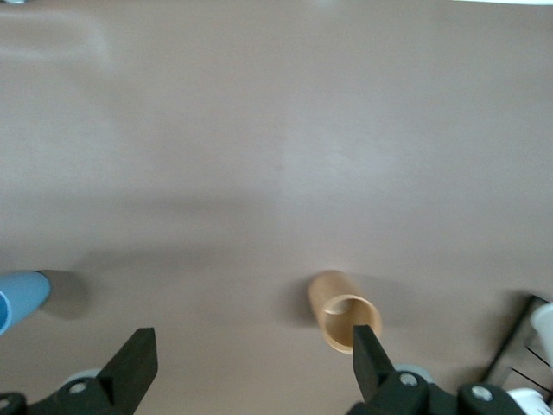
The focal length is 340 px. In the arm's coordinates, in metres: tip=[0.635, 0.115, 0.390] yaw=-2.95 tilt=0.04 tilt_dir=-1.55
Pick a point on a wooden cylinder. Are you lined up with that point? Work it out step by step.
Wooden cylinder: at (342, 296)
Going straight down, the gripper lands at: (268, 226)
Gap right in the image ≈ 0.099 m
Gap up in the image ≈ -0.079 m
Image right, in the arm's axes = (cos(yaw), sin(yaw)) = (cos(-2.95), sin(-2.95)) = (-0.982, -0.190)
Image up, in the arm's axes = (-sin(yaw), cos(yaw)) = (0.190, -0.982)
Move = gap right * image right + gap up * image up = 0.099 * (-0.982, -0.190) + (-0.079) * (0.190, -0.982) = (-0.112, 0.059) m
Target = tip + move = (0.635, 0.115) + (-0.112, 0.059) = (0.523, 0.174) m
Distance to move = sqrt((-0.112)^2 + 0.059^2) = 0.127 m
Lined up (within 0.02 m)? 0.127 >= 0.02, so no
